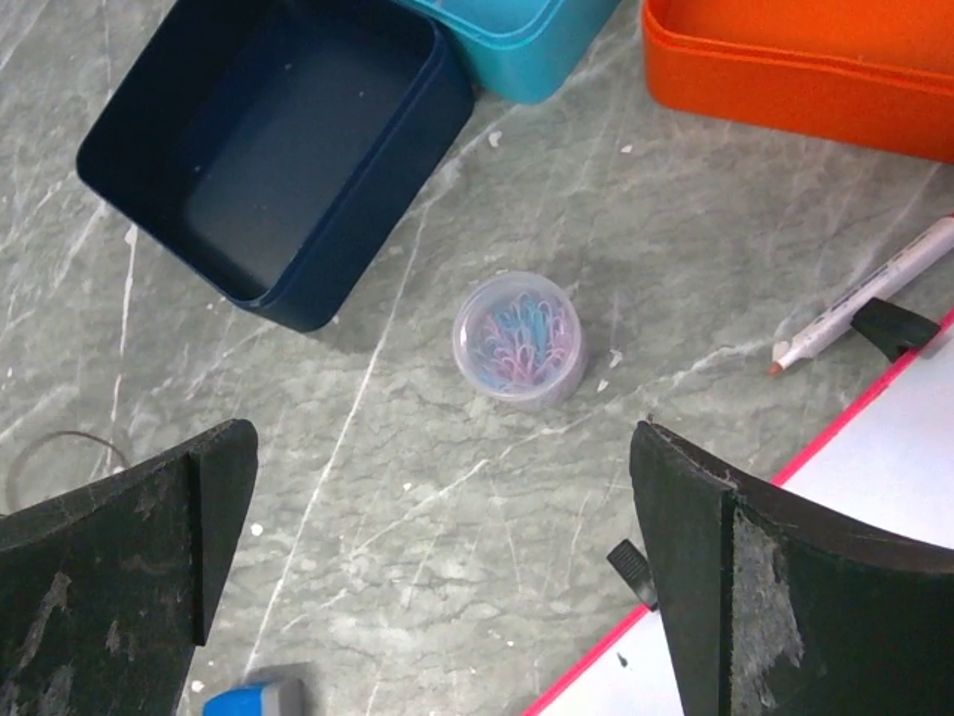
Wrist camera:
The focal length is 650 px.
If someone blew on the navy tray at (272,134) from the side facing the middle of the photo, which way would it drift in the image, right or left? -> left
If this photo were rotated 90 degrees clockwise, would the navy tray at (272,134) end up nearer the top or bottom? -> top
